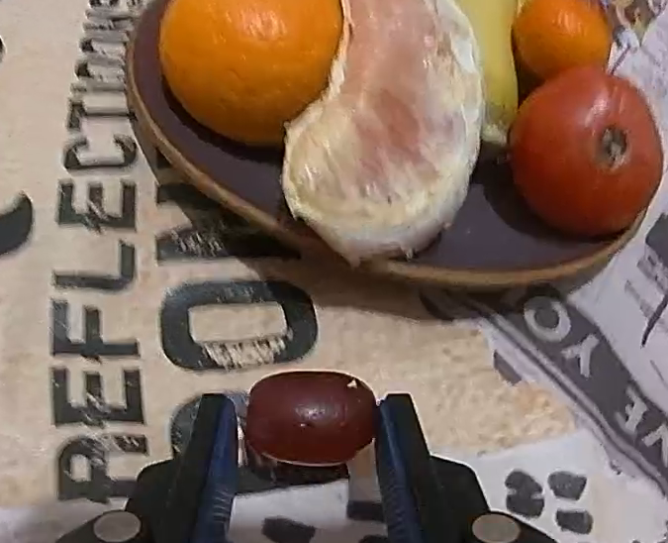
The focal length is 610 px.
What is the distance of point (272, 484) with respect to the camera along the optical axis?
13.6 centimetres

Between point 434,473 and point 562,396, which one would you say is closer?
point 434,473

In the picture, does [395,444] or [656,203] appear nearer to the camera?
[395,444]

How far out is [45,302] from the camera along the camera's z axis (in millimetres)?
146

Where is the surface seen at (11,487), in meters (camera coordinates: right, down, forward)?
(-0.074, 0.050, 0.120)

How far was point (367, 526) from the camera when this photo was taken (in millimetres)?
133

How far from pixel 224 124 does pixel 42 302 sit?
0.07 m

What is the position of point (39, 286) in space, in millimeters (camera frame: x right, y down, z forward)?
(-78, 4, 147)

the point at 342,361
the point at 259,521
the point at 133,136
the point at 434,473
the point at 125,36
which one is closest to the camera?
the point at 434,473

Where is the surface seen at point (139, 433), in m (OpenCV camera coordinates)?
(-0.046, 0.039, 0.136)

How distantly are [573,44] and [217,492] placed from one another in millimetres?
165

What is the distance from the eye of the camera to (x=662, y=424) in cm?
16.6

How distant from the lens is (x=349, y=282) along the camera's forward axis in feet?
0.56

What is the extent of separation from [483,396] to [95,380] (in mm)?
100

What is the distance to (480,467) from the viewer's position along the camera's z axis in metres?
0.15

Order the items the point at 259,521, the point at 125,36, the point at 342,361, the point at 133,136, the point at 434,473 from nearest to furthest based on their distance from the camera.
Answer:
the point at 434,473
the point at 259,521
the point at 342,361
the point at 133,136
the point at 125,36

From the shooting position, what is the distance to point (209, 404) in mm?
112

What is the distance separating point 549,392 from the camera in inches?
6.32

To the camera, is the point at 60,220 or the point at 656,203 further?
the point at 656,203

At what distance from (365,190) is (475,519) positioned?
0.08 metres

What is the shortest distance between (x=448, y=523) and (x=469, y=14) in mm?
160

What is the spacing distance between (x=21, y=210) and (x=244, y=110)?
7.0cm

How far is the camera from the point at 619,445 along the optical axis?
15.6 cm
